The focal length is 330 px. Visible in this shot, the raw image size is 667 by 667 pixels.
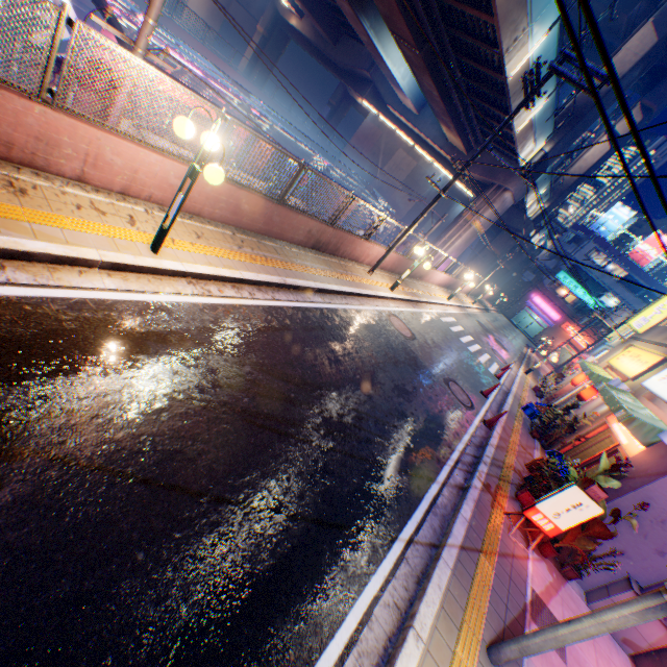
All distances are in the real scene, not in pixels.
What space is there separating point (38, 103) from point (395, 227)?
121ft

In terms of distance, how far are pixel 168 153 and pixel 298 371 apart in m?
4.73

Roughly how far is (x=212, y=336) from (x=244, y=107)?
1866 centimetres

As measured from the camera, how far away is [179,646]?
2750 millimetres

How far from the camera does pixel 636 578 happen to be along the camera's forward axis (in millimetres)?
6910

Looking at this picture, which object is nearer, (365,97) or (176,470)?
(176,470)

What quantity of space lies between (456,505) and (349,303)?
643 cm

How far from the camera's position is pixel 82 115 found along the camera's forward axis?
5.02 metres

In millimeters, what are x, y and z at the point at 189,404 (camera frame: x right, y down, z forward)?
(-1900, 940, 4391)

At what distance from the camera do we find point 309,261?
1062cm

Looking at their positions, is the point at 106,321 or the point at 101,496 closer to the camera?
the point at 101,496

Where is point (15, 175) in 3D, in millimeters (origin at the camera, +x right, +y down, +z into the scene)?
(-4684, -2323, 4906)

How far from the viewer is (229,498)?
12.7ft

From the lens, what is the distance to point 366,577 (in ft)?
14.2

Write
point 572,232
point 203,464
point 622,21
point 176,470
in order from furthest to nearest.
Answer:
point 572,232, point 622,21, point 203,464, point 176,470

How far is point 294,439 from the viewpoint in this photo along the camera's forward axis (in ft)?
17.0

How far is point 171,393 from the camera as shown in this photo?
4336 mm

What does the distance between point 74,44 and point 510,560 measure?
35.3 ft

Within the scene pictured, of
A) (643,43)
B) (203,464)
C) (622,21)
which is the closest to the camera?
(203,464)

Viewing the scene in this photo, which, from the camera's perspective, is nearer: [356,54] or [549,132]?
[549,132]

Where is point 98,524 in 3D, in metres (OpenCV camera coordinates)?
(-2.08, 1.69, 2.95)

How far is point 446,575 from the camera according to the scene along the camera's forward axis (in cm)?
497

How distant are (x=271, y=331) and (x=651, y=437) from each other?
9196 millimetres
